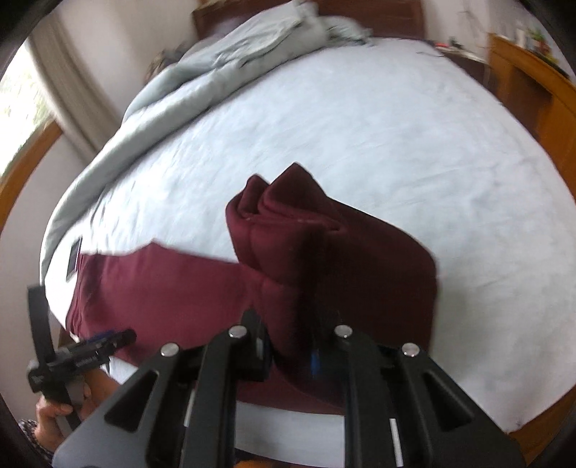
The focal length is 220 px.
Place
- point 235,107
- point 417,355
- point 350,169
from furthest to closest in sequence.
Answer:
point 235,107, point 350,169, point 417,355

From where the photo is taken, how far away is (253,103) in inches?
25.04

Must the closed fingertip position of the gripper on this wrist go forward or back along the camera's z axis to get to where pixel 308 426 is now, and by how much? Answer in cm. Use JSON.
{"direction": "forward", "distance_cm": 4.9}

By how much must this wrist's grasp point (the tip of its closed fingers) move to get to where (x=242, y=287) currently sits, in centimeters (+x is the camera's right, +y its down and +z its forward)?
(-6.3, 2.6, 14.9)

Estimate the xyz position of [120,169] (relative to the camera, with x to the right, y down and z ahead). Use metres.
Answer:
(-0.607, -0.250, 0.586)

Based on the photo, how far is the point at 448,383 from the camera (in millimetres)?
46

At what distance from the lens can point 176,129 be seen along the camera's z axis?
675mm

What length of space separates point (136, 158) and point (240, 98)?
44.7 cm

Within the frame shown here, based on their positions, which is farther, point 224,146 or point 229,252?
point 224,146

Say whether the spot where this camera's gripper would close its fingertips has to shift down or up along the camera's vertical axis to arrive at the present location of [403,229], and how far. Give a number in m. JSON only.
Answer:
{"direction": "up", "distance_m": 0.050}

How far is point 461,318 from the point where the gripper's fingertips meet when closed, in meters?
0.218

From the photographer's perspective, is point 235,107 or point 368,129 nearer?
point 368,129

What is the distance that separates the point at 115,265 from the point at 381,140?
595 millimetres

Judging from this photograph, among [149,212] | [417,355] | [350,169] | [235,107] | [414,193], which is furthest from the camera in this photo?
[235,107]

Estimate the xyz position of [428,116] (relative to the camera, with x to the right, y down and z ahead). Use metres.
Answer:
(0.333, -0.296, 0.392)

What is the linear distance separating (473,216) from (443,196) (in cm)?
5.9

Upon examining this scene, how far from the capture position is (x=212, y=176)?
44.4cm

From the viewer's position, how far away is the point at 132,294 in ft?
0.990

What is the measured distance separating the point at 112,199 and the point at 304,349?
74.8 centimetres

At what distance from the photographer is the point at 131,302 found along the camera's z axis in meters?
0.295

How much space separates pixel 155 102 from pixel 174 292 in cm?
94.0

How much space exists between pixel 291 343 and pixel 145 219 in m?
0.478

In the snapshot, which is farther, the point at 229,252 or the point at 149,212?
the point at 149,212

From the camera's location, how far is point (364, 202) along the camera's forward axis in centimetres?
31.3

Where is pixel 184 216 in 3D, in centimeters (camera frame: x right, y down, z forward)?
(-20.6, -4.5, 39.4)

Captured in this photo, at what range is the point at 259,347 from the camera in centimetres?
7.4

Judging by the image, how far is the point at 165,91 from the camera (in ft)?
2.418
